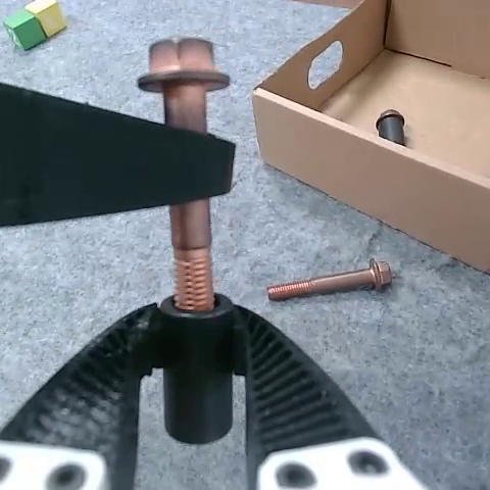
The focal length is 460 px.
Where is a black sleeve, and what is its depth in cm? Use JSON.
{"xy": [196, 388], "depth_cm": 12.3}
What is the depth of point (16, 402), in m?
0.27
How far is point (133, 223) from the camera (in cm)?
33.2
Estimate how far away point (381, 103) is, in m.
0.36
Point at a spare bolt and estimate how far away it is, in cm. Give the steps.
Location: (331, 281)
Edges: (270, 285), (391, 272)
Size in pixels = sqrt((391 - 270)^2 + (285 - 272)^2) = 122 px
Physical size ≈ 7.0 cm
Depth = focal length * physical size / size in pixels = 460 * 7.0 / 122 = 26.4 cm
